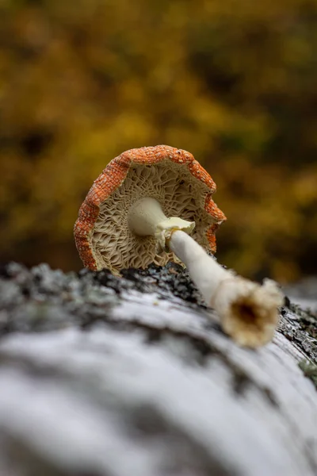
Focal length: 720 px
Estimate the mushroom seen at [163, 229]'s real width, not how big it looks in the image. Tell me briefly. Probably around 5.9cm.
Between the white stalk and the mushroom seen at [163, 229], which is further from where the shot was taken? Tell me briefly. the mushroom
